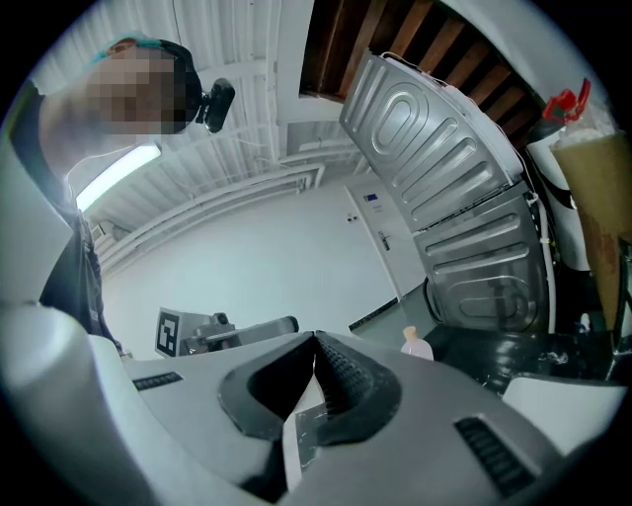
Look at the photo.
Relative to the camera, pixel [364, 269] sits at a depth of 84 inches.
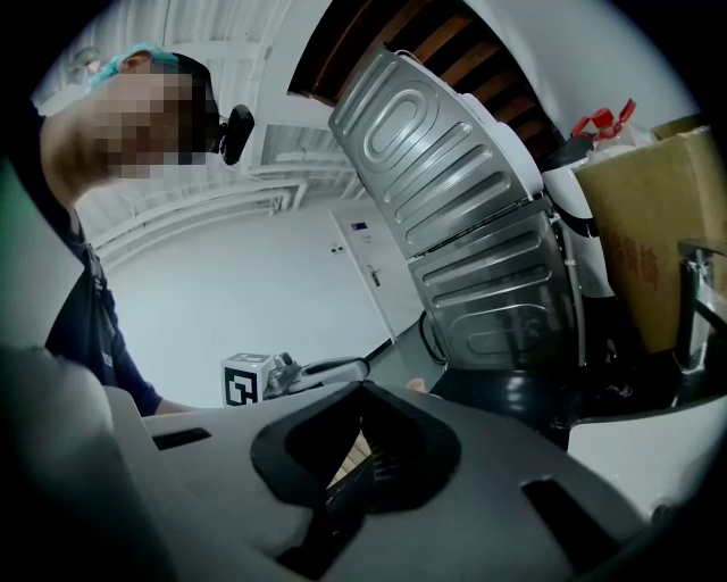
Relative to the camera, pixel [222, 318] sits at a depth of 54 inches.
